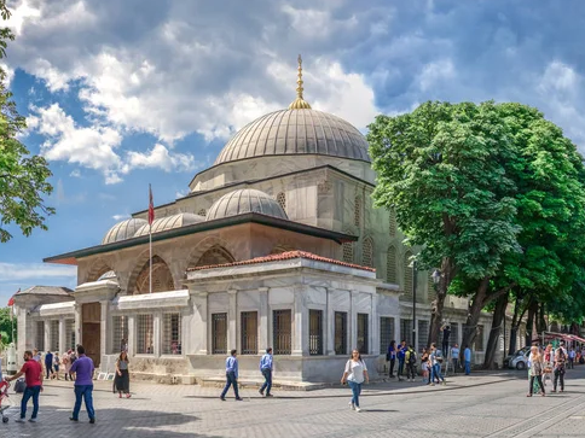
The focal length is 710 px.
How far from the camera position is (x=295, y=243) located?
3391 centimetres

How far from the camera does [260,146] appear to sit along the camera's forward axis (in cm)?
4442

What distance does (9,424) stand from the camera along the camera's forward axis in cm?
1477

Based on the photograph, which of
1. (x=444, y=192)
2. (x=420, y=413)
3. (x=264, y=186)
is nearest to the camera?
(x=420, y=413)

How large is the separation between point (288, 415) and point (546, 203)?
20.4 meters

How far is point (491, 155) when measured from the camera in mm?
31524

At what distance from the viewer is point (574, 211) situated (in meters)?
32.6

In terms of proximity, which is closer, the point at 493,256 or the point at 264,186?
the point at 493,256

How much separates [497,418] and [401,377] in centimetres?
1389

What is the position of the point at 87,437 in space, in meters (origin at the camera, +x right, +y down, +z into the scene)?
(-3.61, 3.86, 12.37)

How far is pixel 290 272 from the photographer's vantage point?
2394cm

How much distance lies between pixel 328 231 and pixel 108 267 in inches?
512

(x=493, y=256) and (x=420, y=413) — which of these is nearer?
(x=420, y=413)

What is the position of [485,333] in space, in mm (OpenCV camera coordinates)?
(12869, 7669, 47498)

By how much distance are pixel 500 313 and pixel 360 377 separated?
23683 mm

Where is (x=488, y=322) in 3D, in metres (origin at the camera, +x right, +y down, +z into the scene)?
(13.16, 6.97, 47.69)

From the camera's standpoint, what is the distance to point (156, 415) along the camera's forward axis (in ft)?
52.4

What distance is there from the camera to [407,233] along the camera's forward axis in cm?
3344

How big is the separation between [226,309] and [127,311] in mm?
6402

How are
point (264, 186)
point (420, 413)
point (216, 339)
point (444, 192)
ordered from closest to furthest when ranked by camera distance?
point (420, 413)
point (216, 339)
point (444, 192)
point (264, 186)

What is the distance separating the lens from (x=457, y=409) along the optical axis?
665 inches

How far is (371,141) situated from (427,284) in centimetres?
1466

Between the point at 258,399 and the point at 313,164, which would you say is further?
the point at 313,164
